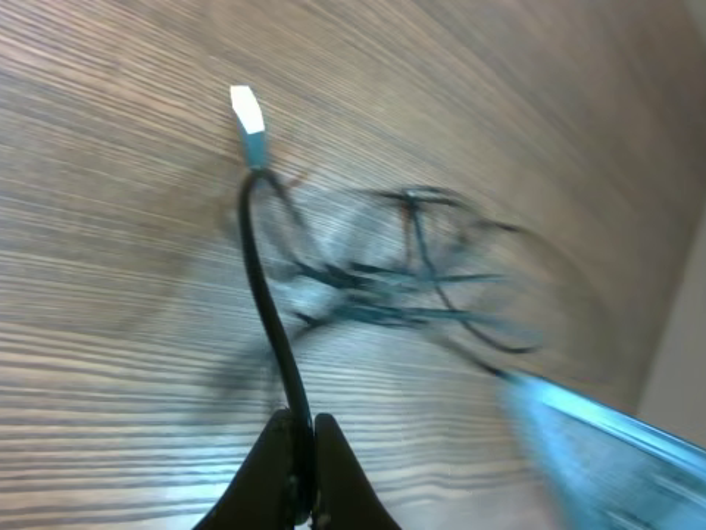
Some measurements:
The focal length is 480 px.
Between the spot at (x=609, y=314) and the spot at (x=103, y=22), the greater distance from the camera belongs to the spot at (x=609, y=314).
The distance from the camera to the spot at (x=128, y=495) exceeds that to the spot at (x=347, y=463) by 21.7 centimetres.
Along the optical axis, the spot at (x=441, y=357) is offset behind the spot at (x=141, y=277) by 20.5 centimetres.
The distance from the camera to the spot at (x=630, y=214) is 67.3 centimetres.
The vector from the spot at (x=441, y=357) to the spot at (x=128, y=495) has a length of 29.6 centimetres.
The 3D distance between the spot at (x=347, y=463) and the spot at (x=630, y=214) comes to 71.4 centimetres.
